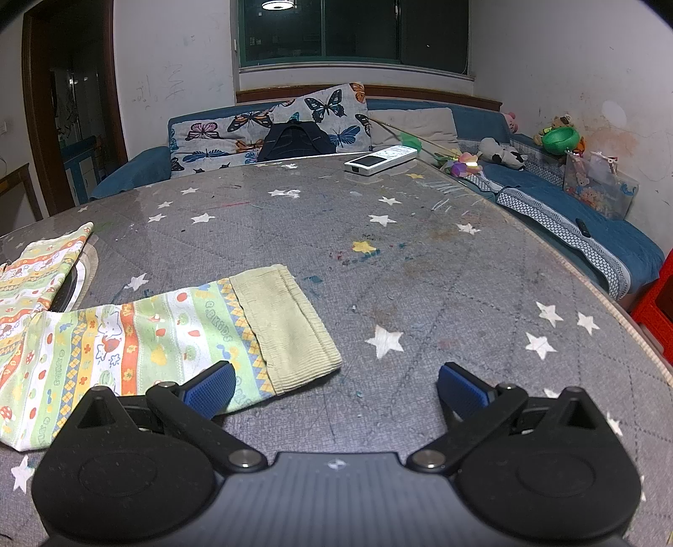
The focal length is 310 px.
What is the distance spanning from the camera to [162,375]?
15.6 centimetres

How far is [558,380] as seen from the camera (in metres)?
0.152

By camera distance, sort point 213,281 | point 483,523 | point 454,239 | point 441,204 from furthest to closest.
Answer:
point 441,204 > point 454,239 > point 213,281 > point 483,523

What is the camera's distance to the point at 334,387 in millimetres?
162

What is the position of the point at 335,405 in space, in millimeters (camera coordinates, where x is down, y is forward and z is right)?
(57, 153, -1)

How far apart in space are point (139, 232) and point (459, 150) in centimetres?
199.8

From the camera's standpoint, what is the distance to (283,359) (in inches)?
6.67

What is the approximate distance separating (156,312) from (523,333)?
0.835 ft

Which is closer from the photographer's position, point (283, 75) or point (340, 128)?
point (340, 128)

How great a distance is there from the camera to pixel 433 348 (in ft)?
0.594

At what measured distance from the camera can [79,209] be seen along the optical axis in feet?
1.363

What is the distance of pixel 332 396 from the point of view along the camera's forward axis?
157 millimetres

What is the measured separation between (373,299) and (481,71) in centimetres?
319.0

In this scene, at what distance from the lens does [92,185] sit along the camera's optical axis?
2.533 m

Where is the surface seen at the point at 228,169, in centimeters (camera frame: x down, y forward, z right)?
(-22.0, 49.9, -19.3)

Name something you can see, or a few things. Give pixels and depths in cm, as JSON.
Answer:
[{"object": "butterfly-print sofa", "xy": [261, 131], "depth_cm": 155.1}, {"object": "remote control", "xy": [381, 160], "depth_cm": 47.3}]

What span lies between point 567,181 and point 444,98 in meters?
1.250

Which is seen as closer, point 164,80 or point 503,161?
point 164,80
